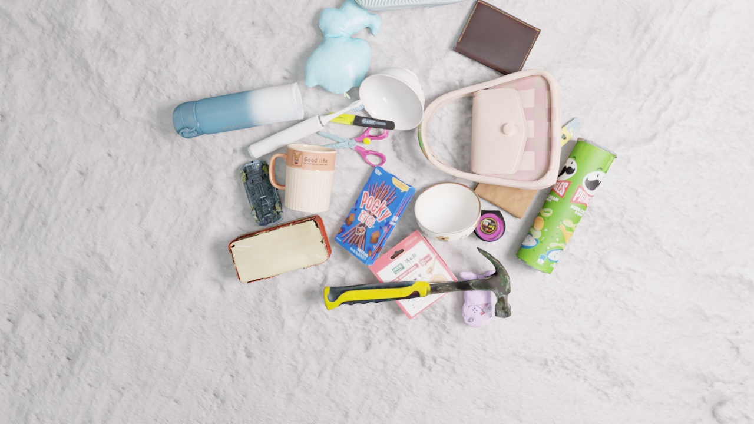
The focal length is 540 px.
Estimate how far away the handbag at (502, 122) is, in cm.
90.8
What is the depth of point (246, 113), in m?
0.899
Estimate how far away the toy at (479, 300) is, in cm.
98.2
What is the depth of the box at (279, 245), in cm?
96.1
